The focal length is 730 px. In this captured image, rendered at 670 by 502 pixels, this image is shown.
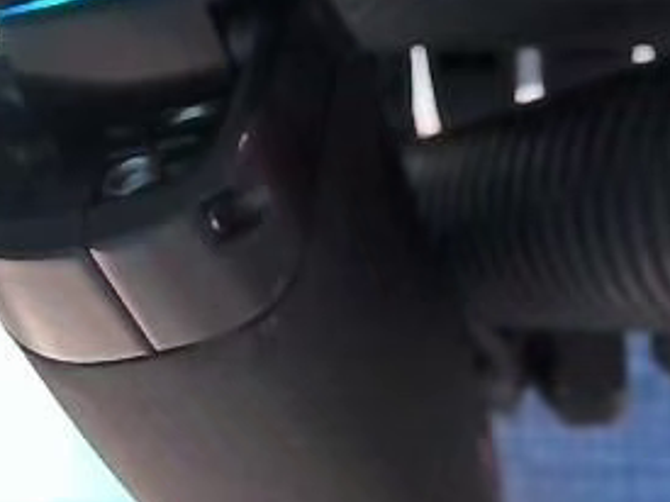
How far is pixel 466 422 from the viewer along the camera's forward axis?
0.252 ft

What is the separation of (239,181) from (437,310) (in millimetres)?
28

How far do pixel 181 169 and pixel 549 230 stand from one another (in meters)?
0.035

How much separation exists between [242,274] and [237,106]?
0.013m

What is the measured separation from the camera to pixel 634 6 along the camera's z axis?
0.234ft

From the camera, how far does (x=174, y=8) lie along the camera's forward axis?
0.193 feet

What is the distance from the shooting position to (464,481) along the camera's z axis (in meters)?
0.076

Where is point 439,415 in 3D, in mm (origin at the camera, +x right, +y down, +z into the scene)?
(11, 17, 73)

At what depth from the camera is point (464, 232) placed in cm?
7.9

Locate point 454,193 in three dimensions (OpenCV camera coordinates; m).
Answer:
(0.013, -0.006, 0.081)

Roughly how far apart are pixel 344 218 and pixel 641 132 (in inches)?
1.12

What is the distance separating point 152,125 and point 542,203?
36 mm

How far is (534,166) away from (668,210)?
16 millimetres

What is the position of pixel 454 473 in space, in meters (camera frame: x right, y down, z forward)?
(0.012, 0.024, 0.075)

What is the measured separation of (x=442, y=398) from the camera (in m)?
0.073

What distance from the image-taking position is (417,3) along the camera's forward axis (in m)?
0.083

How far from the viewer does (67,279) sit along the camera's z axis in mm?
57

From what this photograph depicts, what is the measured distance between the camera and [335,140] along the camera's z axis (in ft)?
0.209
